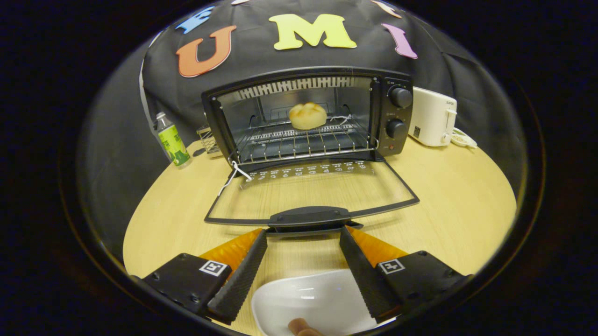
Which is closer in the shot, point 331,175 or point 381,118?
point 381,118

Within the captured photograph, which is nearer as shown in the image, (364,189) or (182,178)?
(364,189)

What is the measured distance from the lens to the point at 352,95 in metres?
0.251

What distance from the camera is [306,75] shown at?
0.483ft

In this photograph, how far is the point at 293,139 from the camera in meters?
0.285

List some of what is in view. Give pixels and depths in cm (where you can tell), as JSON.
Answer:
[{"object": "white toaster", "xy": [432, 116]}, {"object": "white dish", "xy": [313, 299]}, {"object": "green-labelled bottle", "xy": [172, 140]}, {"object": "coiled cord", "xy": [462, 138]}, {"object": "black toaster oven", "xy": [392, 116], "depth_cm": 18.5}, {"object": "pale bread roll", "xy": [307, 115], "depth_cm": 22.6}]

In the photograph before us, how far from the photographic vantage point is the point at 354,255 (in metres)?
0.097

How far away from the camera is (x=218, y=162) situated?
1.064 feet

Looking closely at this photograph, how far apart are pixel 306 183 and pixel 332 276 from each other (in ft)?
0.508

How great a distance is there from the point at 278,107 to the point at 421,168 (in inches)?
14.74

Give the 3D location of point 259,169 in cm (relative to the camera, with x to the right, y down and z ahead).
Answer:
(-6.8, -0.8, 23.7)

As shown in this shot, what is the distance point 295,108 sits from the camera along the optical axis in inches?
9.18

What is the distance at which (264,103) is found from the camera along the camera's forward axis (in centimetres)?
35.7

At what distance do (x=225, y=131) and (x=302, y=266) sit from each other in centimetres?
22.7

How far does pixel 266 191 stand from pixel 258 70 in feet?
1.629

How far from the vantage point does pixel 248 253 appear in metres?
0.096

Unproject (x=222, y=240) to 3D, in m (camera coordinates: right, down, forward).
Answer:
(-0.108, 0.103, 0.168)

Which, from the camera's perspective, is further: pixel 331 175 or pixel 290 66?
pixel 290 66
